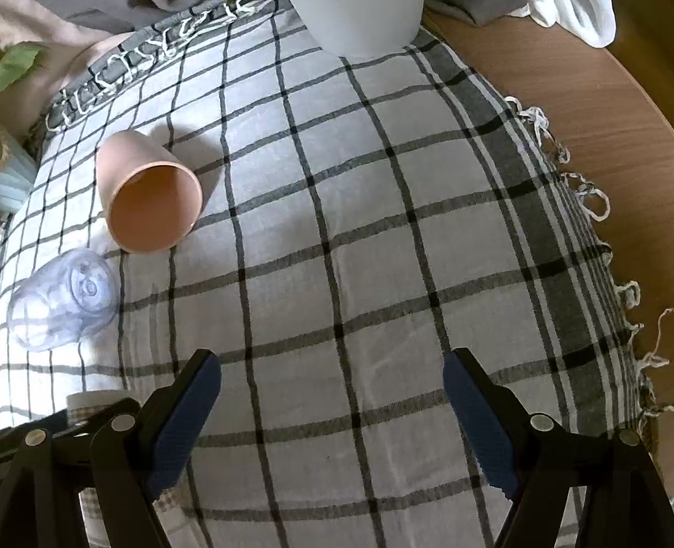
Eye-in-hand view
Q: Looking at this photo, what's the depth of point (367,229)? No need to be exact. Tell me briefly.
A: Its depth is about 21 centimetres.
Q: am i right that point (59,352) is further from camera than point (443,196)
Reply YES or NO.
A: YES
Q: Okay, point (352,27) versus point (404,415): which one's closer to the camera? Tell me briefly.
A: It looks like point (404,415) is nearer.
